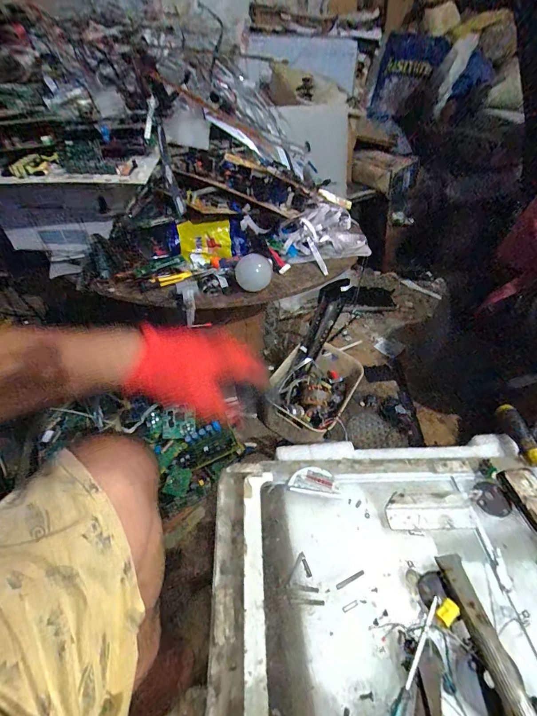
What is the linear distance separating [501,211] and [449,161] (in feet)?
1.31

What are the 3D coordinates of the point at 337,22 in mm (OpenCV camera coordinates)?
(331, -1608, 1668)

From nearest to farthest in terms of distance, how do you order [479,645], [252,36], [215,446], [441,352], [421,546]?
[479,645], [421,546], [215,446], [441,352], [252,36]

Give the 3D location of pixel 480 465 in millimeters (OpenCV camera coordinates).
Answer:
(359, 182, 590)

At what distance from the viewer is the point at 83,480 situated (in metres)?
0.37

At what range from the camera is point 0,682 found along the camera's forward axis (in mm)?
302

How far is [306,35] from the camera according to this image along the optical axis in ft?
5.41

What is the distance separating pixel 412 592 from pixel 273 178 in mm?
706

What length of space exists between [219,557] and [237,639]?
0.09m

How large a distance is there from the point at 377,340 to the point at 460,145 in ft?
3.95

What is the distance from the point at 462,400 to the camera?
3.368 feet

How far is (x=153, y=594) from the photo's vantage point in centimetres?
45.2

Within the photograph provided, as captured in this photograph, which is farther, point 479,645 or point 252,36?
point 252,36

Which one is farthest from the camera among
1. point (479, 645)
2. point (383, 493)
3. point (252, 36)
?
point (252, 36)

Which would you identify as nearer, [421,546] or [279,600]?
[279,600]

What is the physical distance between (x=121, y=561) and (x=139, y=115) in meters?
0.70

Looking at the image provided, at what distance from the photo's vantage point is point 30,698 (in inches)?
12.09

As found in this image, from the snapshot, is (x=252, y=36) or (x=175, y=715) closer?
(x=175, y=715)

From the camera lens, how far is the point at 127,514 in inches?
15.96

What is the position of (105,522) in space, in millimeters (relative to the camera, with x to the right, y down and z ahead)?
(-171, 173, 364)

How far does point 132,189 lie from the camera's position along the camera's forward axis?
64.3 cm

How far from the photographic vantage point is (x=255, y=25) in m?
1.50

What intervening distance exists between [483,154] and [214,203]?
5.515 ft
